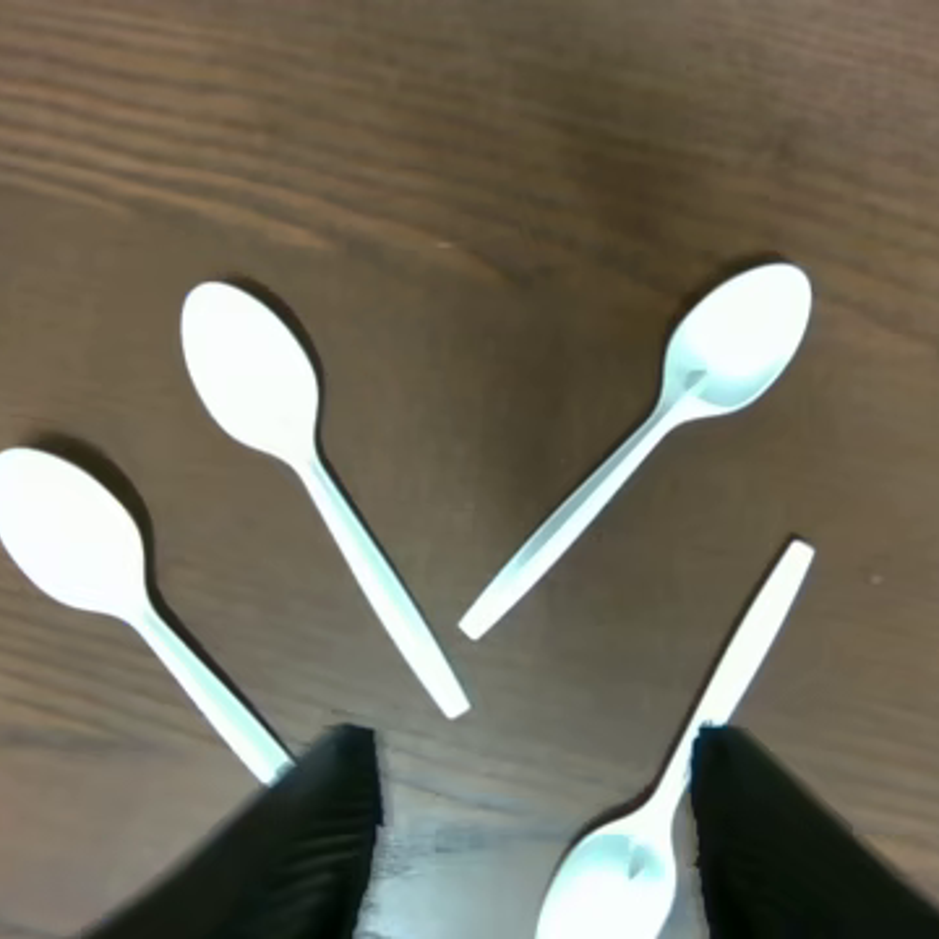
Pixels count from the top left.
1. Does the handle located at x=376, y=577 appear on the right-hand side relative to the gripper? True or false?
false
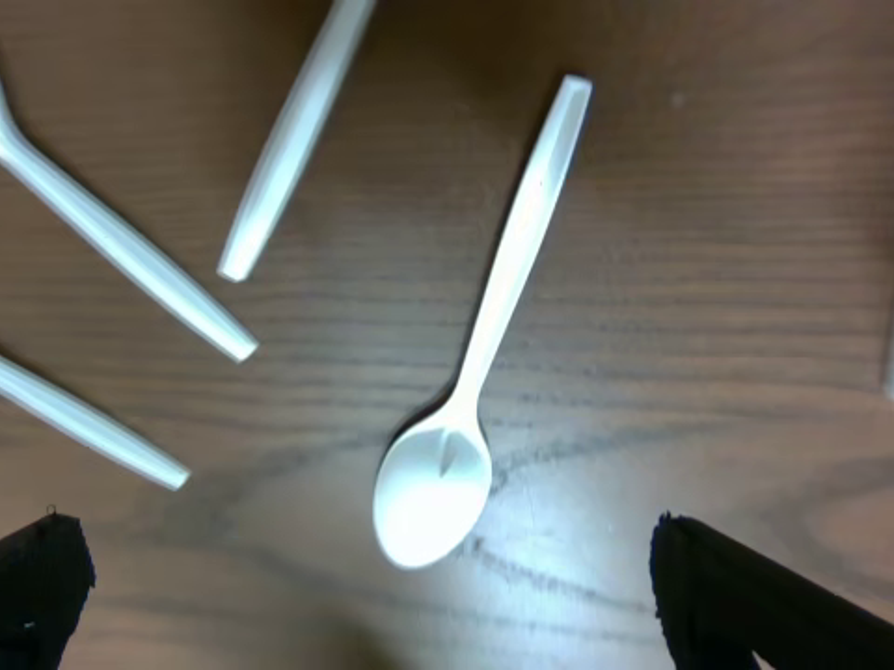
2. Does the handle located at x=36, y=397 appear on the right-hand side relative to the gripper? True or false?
false
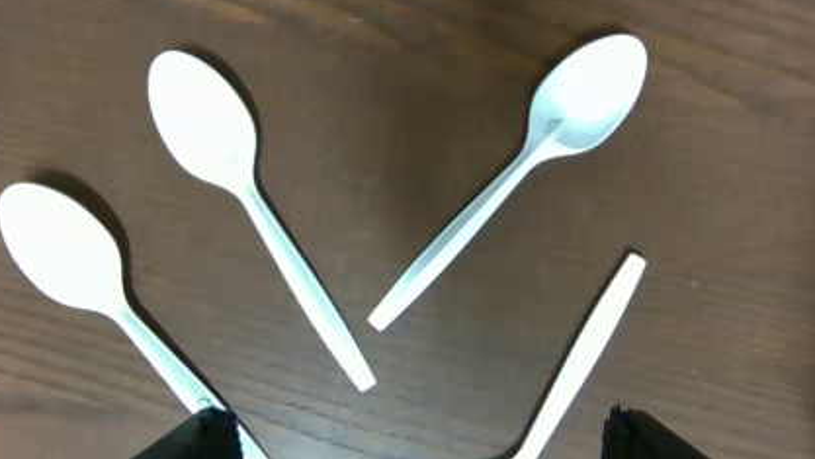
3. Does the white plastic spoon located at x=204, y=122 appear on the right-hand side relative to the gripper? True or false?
false
